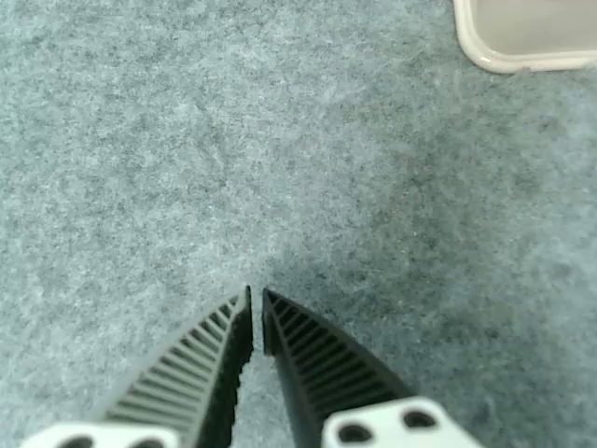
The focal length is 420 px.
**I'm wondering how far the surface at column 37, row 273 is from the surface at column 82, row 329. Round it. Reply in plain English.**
The straight-line distance between the surface at column 82, row 329 and the surface at column 37, row 273 is 3 centimeters.

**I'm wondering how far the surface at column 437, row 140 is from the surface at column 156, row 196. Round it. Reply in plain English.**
The straight-line distance between the surface at column 156, row 196 and the surface at column 437, row 140 is 10 centimeters.

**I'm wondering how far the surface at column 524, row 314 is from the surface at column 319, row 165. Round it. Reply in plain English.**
The straight-line distance between the surface at column 319, row 165 and the surface at column 524, row 314 is 9 centimeters.

